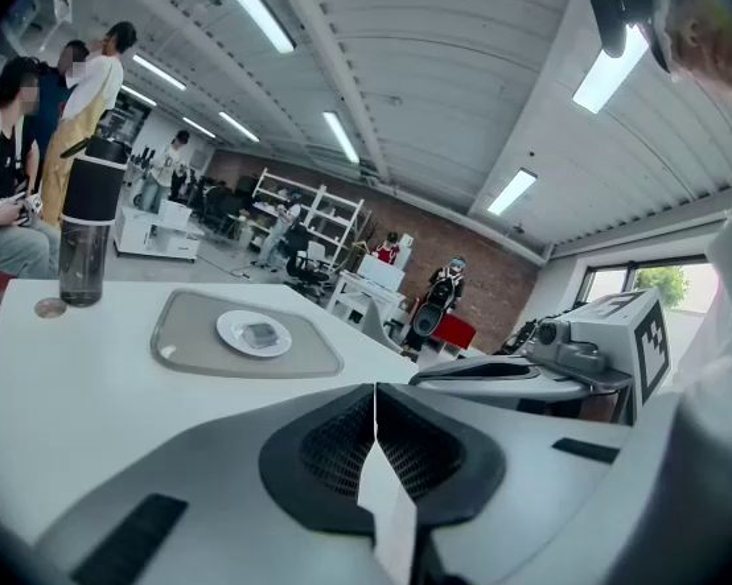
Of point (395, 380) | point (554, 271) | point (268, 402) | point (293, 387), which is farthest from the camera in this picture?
point (554, 271)

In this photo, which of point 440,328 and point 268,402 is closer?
point 268,402

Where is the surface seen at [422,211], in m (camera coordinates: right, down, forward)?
(1.196, -1.726, 3.984)

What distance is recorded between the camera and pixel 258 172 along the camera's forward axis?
487.0cm

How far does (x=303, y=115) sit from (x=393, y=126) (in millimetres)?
1865

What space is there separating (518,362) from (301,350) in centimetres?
40.3

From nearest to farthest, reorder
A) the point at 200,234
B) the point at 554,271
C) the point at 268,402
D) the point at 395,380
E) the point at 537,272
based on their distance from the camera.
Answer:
the point at 268,402 → the point at 395,380 → the point at 200,234 → the point at 554,271 → the point at 537,272

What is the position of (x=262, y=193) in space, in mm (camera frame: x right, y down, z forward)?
(-2750, -2576, 4605)

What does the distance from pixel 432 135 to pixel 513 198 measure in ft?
4.455

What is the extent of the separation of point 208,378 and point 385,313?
1558mm

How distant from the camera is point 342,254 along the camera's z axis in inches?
165.04

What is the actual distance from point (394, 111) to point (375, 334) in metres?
2.752

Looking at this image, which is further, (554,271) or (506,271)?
(506,271)

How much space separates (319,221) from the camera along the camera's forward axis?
431.2 cm

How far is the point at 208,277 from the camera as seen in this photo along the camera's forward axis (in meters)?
2.054

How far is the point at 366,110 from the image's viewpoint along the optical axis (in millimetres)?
2184

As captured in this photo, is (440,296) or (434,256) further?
(434,256)

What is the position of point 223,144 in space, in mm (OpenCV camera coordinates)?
(-4337, -4382, 4428)

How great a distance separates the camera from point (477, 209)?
321.3 centimetres

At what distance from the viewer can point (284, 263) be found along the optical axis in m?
3.893

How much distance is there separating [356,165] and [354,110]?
177.7cm

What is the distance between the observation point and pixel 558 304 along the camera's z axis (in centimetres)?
243.7

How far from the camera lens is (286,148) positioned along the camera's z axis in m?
4.399
